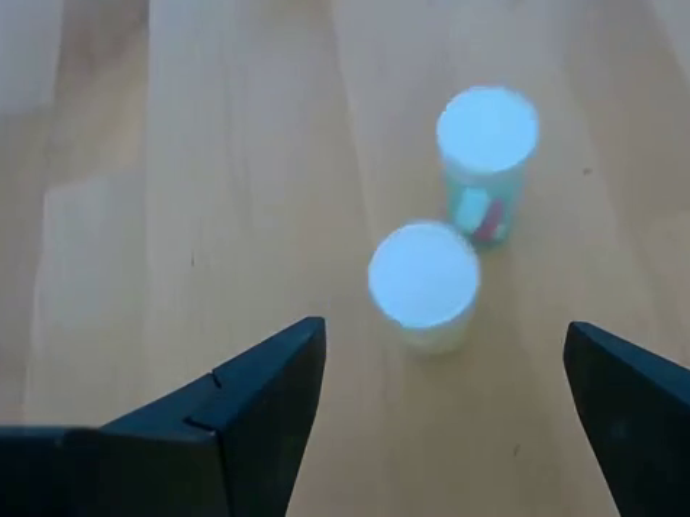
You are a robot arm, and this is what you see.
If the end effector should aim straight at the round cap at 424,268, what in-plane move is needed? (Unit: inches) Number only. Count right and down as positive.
[-0.2, -0.6]
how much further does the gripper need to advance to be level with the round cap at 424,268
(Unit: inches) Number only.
0.4
